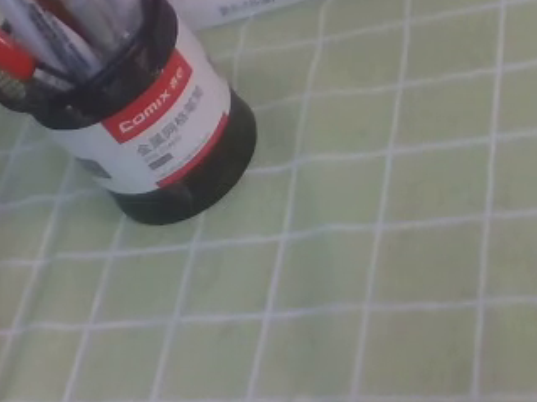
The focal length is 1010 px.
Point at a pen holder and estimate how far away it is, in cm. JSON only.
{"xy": [155, 125], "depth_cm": 44.9}
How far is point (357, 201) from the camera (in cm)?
45.2
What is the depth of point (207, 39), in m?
0.57
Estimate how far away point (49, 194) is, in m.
0.54
